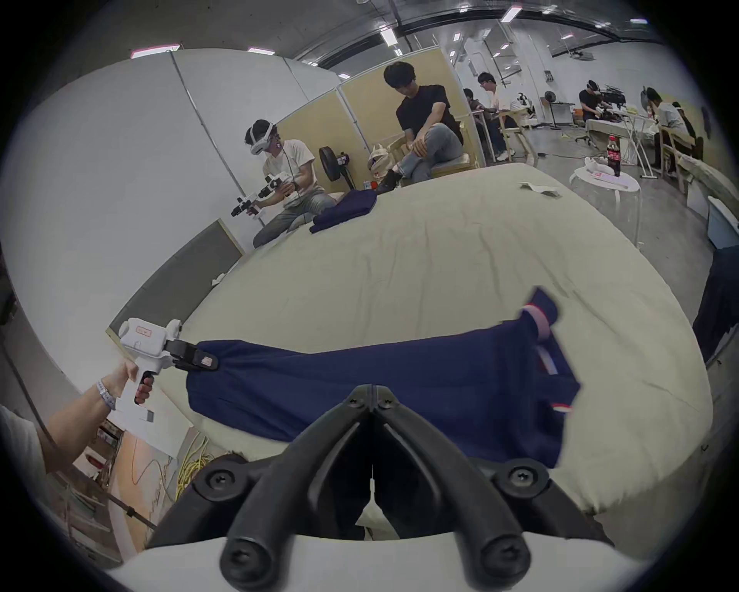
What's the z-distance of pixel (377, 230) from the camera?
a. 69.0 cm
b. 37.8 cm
a.
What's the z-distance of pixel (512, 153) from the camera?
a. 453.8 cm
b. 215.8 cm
b.
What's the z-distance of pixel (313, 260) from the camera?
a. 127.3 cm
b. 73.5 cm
b.
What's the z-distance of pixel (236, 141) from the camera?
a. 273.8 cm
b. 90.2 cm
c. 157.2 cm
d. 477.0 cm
c.
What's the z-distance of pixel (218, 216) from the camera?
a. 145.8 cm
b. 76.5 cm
a.
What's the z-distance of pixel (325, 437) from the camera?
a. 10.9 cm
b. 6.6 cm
b.
